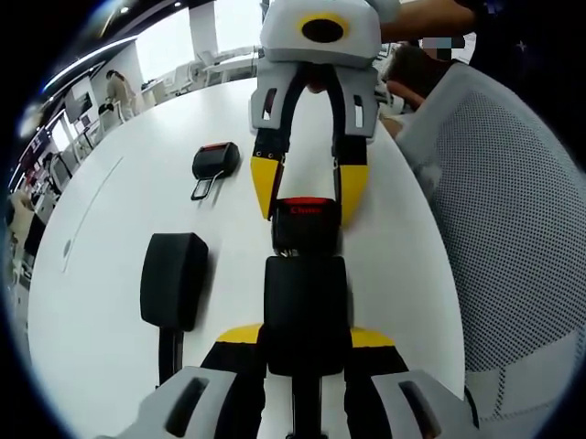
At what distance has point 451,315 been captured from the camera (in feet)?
0.408

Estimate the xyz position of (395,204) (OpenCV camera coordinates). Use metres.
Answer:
(0.097, -0.031, 0.186)

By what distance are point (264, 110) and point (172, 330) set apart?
0.606 feet

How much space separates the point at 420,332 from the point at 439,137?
0.776 feet

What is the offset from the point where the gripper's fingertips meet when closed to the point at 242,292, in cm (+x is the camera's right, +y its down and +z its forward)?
(-5.0, -1.4, 2.4)

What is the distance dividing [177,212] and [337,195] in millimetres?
168

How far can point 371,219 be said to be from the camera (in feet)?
0.574

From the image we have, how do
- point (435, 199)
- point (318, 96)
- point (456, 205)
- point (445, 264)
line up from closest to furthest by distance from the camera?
point (445, 264) < point (456, 205) < point (435, 199) < point (318, 96)

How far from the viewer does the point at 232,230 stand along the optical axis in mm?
168

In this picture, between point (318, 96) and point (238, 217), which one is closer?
point (238, 217)

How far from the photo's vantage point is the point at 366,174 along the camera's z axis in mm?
138

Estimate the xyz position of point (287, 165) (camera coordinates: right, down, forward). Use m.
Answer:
(-0.017, -0.080, 0.214)

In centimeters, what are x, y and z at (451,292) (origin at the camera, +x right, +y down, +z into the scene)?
(13.9, 5.4, 13.5)

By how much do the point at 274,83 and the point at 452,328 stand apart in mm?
255

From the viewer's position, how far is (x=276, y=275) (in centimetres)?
11.4

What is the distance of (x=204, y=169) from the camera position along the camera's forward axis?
0.638ft

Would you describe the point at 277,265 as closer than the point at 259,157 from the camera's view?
Yes

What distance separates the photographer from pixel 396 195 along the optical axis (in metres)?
0.193

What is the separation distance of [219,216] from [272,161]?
0.079 meters

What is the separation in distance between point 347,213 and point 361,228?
0.028 m

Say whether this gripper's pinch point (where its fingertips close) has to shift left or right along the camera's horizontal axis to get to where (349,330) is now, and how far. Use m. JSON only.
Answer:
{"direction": "right", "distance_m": 0.023}

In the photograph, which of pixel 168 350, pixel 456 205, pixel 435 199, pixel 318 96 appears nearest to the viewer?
pixel 168 350

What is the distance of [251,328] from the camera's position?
0.312 ft

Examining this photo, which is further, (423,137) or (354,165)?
(423,137)

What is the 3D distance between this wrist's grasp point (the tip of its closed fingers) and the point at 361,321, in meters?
0.042

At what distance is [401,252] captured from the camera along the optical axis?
15.7 centimetres

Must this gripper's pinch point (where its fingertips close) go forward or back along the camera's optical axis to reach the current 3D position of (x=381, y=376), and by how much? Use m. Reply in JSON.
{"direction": "back", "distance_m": 0.062}
